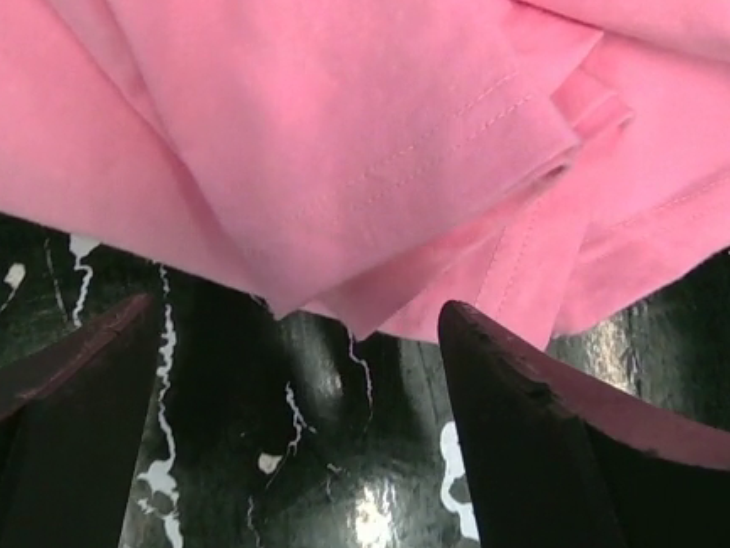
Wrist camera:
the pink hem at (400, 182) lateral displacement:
2.4 cm to the right.
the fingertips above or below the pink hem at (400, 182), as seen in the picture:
Below.
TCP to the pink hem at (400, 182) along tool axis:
3.0 cm.
